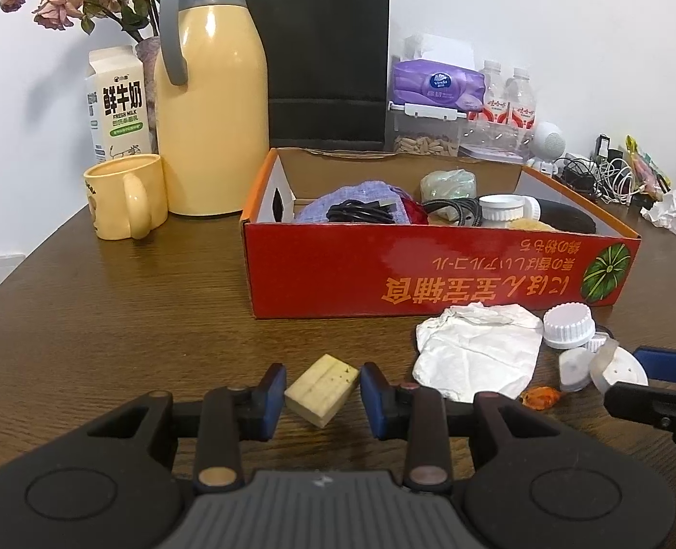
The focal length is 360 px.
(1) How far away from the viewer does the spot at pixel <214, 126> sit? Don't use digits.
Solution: fourteen inches
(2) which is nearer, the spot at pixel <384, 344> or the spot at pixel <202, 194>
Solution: the spot at pixel <384, 344>
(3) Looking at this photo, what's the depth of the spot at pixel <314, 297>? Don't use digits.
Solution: nine inches
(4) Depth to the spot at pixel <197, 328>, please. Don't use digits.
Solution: nine inches
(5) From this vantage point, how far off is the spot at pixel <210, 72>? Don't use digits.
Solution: thirteen inches
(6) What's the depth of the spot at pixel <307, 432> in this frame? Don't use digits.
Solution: seven inches
